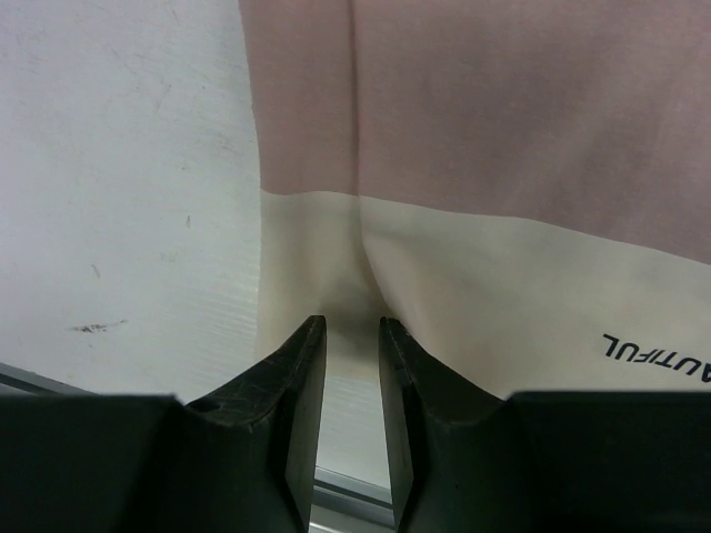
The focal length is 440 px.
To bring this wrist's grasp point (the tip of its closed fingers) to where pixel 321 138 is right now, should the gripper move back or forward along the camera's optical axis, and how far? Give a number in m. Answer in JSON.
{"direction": "back", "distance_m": 0.024}

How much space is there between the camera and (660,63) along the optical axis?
4.20 inches

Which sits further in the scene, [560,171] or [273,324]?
[273,324]

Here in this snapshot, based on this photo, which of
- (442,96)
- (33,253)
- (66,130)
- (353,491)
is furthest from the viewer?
(353,491)

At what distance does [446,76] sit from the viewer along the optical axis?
0.11 meters

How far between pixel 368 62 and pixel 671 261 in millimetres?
106

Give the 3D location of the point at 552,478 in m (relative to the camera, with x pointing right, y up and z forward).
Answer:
(0.014, -0.014, 0.030)

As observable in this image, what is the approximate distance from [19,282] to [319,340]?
135mm

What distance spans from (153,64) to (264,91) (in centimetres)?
3.5

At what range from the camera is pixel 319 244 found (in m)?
0.14

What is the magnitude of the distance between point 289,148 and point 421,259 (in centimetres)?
5.3

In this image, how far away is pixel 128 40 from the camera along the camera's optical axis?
0.406 feet

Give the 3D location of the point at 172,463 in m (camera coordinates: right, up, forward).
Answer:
(-0.015, -0.016, 0.037)

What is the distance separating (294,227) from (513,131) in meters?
0.07

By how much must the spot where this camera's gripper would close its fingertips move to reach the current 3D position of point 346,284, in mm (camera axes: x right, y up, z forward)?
(1, 15, 1)

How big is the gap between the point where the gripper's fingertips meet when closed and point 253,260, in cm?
3.9

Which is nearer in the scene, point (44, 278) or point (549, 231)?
point (549, 231)

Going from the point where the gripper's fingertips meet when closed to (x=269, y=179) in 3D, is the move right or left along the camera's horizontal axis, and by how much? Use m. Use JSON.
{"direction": "left", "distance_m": 0.023}

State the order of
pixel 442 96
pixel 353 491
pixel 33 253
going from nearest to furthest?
pixel 442 96 → pixel 33 253 → pixel 353 491

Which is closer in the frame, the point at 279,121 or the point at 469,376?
the point at 279,121

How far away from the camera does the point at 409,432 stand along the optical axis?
6.1 centimetres

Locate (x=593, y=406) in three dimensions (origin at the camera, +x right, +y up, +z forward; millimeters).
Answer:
(18, -10, 33)

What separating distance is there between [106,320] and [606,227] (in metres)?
0.18

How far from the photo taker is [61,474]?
30mm

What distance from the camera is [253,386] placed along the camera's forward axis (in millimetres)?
85

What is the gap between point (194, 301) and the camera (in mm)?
164

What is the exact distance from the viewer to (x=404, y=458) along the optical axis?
0.218 feet
